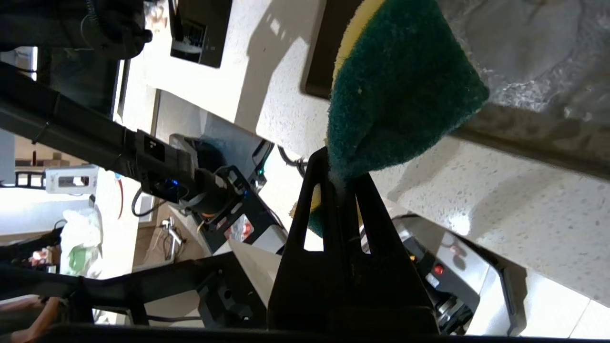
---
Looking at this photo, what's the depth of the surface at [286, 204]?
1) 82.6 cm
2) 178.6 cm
2
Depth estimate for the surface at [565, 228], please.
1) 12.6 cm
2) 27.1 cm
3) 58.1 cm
2
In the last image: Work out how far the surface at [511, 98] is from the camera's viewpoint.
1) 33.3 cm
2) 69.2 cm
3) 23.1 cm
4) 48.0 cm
4
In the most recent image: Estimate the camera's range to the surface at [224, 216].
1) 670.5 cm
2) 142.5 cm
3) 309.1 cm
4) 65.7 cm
4
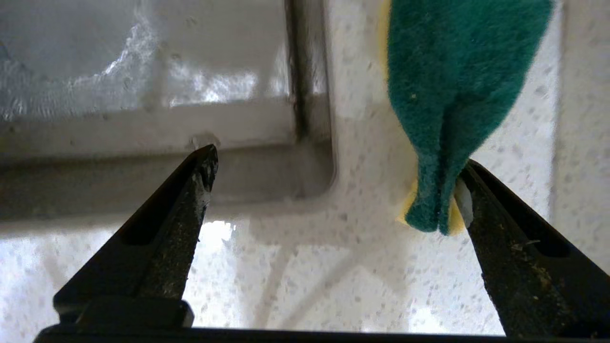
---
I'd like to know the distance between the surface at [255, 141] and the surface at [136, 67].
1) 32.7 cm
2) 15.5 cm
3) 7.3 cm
2
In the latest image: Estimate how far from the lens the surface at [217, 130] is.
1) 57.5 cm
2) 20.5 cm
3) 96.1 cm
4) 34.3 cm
4
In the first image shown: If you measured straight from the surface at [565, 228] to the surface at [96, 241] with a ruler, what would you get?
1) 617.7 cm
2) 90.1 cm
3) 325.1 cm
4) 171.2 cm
4
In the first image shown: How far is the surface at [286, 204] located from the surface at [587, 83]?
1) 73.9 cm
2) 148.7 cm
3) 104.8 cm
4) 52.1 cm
2
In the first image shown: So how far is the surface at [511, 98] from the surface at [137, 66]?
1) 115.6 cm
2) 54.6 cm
1
